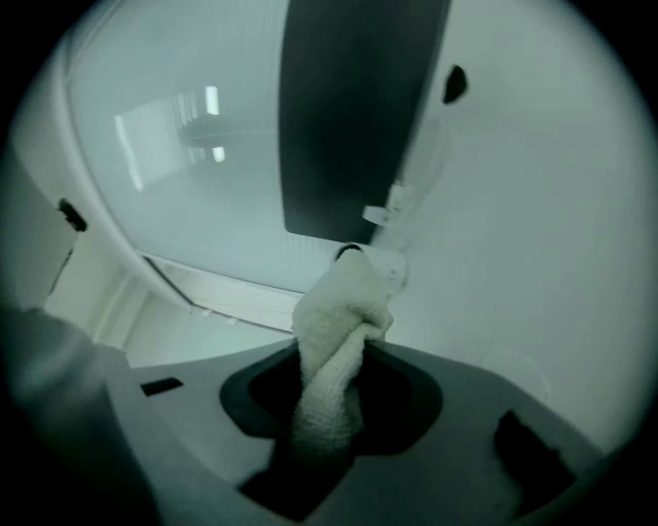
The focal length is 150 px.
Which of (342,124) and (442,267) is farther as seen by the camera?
(342,124)

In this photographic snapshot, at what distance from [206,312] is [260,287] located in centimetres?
129.9

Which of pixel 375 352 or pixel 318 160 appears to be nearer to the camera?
pixel 375 352

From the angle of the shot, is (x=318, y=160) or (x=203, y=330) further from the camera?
(x=203, y=330)

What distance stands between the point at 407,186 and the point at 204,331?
196.0cm

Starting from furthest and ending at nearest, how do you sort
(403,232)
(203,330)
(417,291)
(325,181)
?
(203,330)
(325,181)
(403,232)
(417,291)

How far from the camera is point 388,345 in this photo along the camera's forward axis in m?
0.09

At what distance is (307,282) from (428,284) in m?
0.56

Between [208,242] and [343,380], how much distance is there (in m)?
0.72

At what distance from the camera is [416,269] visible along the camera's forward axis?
203mm

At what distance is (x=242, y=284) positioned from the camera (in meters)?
0.73

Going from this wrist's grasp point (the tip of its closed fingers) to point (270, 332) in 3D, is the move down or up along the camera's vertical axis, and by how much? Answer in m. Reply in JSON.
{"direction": "down", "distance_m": 0.622}

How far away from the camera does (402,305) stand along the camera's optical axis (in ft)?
0.73

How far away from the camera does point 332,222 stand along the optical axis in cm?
37.7

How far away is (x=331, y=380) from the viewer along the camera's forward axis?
8.0cm

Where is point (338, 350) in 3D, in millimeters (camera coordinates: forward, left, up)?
(90, -5, -55)

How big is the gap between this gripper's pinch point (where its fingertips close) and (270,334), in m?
1.53

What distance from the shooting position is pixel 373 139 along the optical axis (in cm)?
23.0

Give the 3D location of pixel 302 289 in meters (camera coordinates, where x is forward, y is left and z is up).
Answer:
(0.730, 0.135, -0.123)

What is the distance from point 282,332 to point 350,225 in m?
1.40

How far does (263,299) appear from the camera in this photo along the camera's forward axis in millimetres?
1599

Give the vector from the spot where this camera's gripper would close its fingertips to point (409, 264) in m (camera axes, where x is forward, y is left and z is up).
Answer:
(0.119, -0.129, 0.052)

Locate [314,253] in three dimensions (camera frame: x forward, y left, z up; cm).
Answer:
(54.8, 6.0, 3.7)

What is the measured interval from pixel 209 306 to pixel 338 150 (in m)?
1.99

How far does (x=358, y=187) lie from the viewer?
0.997ft

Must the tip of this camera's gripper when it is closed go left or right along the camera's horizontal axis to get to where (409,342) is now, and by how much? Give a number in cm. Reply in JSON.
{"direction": "right", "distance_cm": 11.3}

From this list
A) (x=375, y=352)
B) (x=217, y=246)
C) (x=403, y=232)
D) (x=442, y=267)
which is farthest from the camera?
(x=217, y=246)
